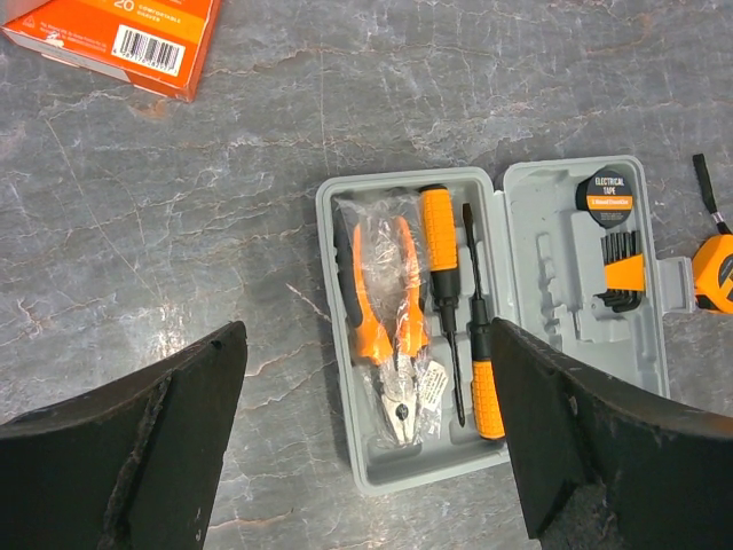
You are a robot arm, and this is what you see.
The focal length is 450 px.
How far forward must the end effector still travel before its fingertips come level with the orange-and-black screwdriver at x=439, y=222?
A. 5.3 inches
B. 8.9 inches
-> A
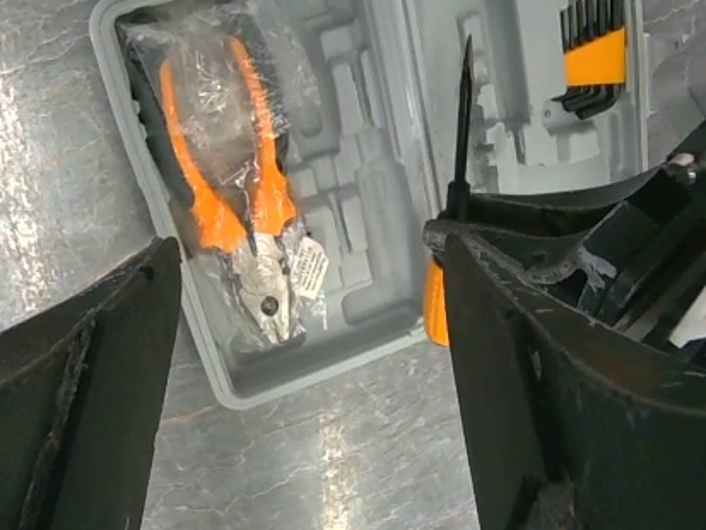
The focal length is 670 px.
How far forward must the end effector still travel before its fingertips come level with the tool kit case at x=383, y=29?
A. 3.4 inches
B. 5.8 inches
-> B
